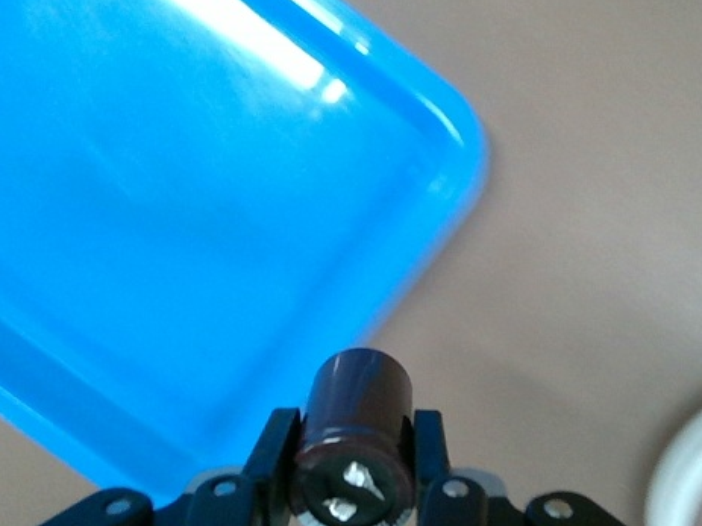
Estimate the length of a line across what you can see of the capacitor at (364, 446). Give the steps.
Real size: about 2.7 cm
Edge pixels: (299, 446), (413, 446)
Apparent size = 413 - 299 = 114 px
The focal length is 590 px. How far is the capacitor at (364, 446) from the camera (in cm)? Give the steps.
Depth = focal length * real size / apparent size = 590 * 2.7 / 114 = 14.0 cm
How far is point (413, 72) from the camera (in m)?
0.26
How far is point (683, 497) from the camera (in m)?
0.30
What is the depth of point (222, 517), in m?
0.11
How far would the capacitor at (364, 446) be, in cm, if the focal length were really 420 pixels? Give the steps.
Depth = focal length * real size / apparent size = 420 * 2.7 / 114 = 9.9 cm
